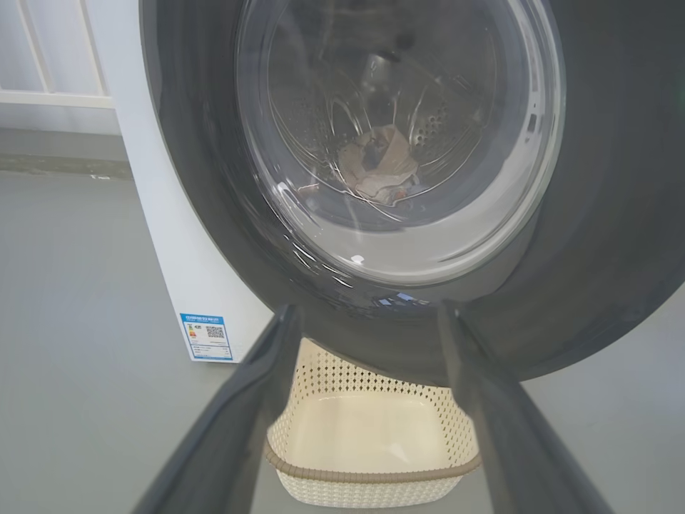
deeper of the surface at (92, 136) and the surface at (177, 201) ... the surface at (92, 136)
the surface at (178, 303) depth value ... 540 mm
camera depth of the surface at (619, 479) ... 467 mm
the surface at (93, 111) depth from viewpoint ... 1132 mm
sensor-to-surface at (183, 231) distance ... 463 mm
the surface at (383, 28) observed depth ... 337 mm
